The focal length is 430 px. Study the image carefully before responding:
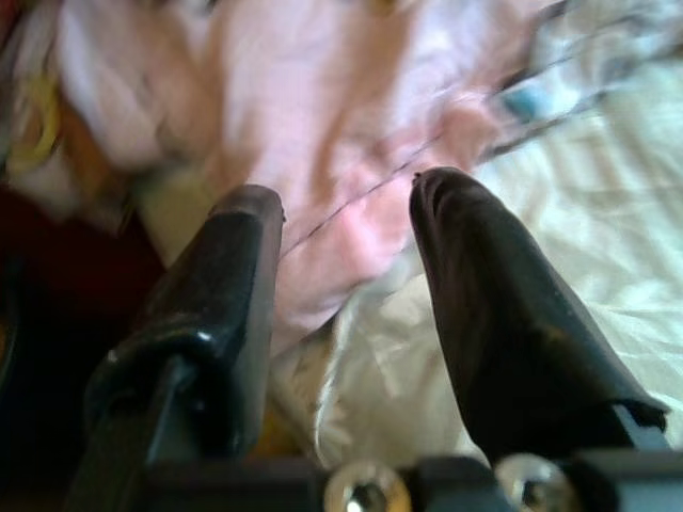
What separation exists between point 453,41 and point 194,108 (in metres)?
0.188

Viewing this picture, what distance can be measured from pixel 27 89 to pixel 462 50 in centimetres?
33.1

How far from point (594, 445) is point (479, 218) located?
3.9cm

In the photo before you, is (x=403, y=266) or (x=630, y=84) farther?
(x=630, y=84)

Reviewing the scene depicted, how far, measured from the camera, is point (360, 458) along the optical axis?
25.4 centimetres

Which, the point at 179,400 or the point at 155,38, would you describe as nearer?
the point at 179,400

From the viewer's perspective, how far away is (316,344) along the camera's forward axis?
0.264 meters

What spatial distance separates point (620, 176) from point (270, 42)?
0.268m

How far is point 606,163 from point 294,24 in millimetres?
250

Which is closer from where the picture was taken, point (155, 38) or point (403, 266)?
point (403, 266)

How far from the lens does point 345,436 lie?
0.848 ft

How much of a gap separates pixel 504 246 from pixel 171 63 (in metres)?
0.316

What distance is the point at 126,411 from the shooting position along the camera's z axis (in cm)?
6.2

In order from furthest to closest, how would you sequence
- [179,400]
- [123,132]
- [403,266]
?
[123,132] → [403,266] → [179,400]

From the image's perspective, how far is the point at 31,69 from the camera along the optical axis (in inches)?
13.04

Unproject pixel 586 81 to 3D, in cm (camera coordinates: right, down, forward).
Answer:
(19.0, -13.0, 32.1)

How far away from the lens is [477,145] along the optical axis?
0.290 metres

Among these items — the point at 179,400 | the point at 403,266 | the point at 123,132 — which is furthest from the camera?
the point at 123,132

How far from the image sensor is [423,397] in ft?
0.794

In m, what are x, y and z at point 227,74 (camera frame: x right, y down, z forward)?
(-0.073, -0.118, 0.281)

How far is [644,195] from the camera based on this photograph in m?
0.297

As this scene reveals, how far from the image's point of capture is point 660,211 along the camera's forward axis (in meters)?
0.290

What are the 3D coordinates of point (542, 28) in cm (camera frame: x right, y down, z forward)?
(15.4, -16.8, 31.7)
